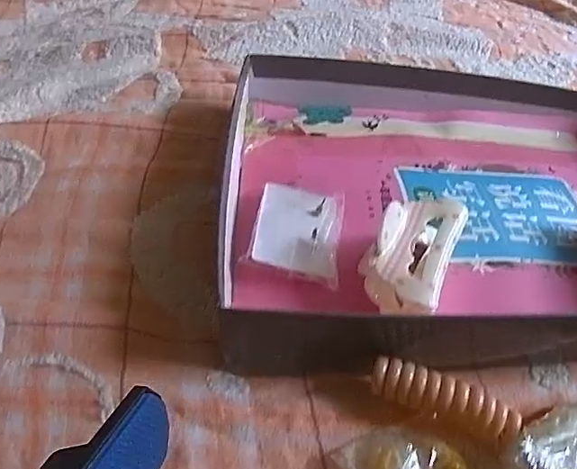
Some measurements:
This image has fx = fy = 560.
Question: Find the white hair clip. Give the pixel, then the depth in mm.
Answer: <411, 249>, 249 mm

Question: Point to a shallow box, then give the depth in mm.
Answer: <480, 340>, 216 mm

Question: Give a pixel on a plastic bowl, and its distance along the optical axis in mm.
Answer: I can't tell, because I don't see any plastic bowl.

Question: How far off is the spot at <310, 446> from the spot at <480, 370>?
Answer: They're about 85 mm apart.

